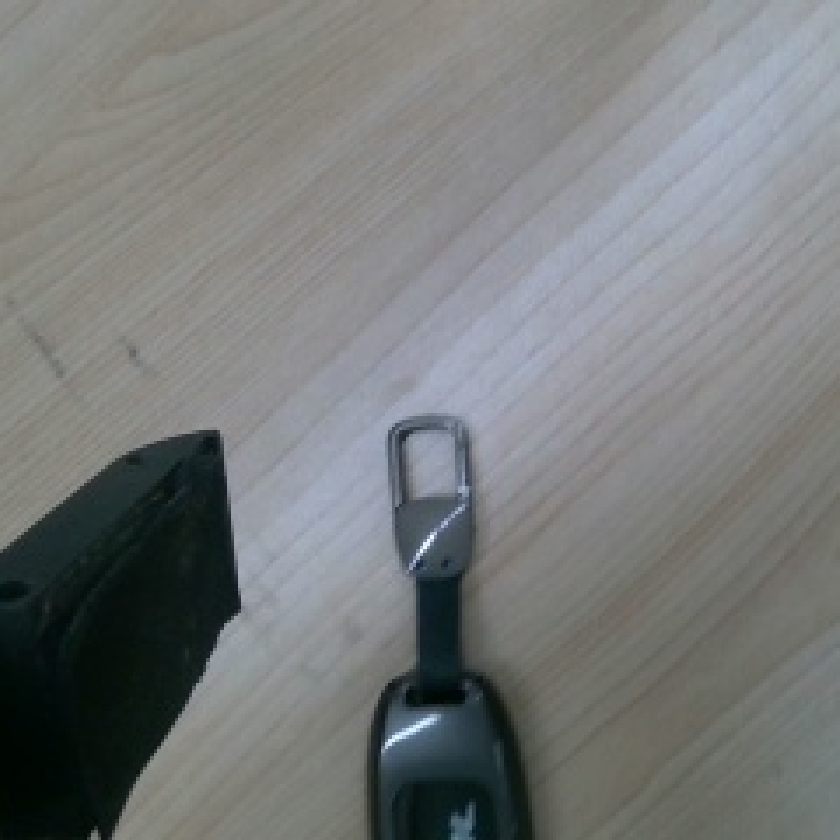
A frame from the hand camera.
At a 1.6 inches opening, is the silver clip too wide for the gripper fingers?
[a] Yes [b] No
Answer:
b
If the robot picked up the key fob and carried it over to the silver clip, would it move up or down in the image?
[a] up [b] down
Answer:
a
